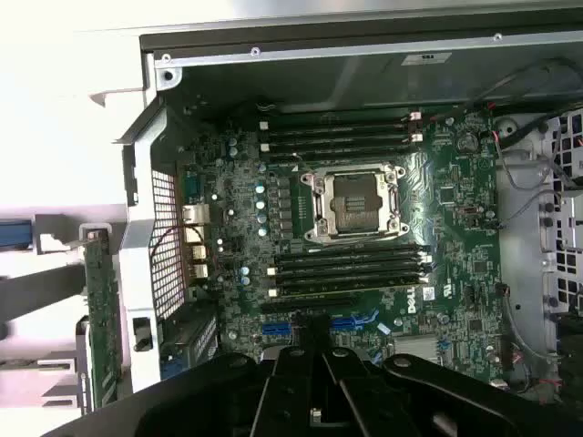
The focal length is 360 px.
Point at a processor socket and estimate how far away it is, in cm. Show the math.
Position in the image: (355, 198)
Edges: (313, 206), (398, 200)
Span in the image = √((398 - 313)² + (206 - 200)²) = 85 px
True span ≈ 8.2 cm
Depth = focal length × true span / span in the image = 360 × 8.2 / 85 = 34.7 cm
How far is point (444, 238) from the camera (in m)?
0.35
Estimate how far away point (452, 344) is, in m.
0.35
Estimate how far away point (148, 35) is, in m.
0.19
